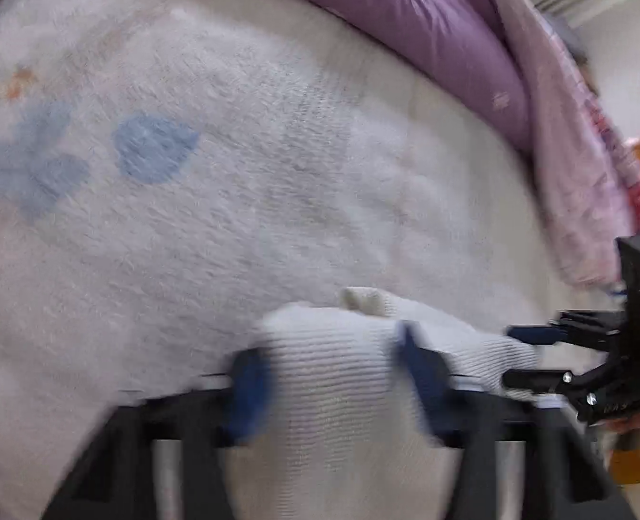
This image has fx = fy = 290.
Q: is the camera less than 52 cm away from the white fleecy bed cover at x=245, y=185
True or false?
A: true
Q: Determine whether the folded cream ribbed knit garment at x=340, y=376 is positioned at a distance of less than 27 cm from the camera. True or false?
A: true
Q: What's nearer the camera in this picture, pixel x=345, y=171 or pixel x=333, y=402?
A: pixel x=333, y=402
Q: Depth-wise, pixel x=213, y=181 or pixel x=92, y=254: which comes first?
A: pixel x=92, y=254
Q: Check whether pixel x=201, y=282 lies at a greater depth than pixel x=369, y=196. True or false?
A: false
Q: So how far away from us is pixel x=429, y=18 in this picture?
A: 31.4 cm
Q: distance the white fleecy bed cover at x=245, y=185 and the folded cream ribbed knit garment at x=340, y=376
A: 15.9 cm
